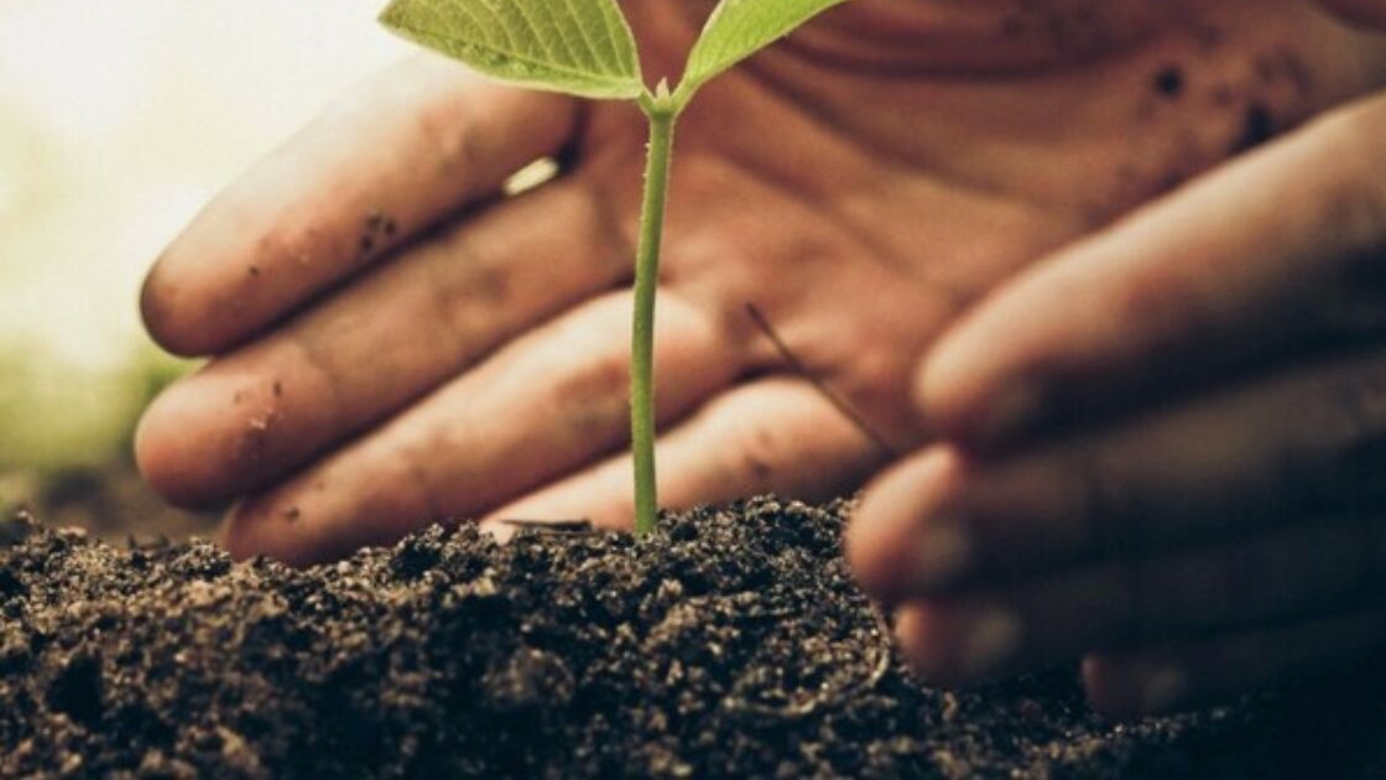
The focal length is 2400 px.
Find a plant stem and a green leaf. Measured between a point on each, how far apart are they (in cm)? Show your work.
Plant stem: at (645, 308), depth ≈ 32.7 cm
Green leaf: at (520, 11), depth ≈ 31.8 cm
Gap in the image plane ≈ 4.3 cm
Depth gap = 32.7 - 31.8 = 0.9 cm
Total distance = √(gap in the image plane² + depth gap²) = √(4.3² + 0.9²) = 4.4 cm
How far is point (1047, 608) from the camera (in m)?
0.292
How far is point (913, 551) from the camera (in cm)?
28.1
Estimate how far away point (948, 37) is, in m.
0.409
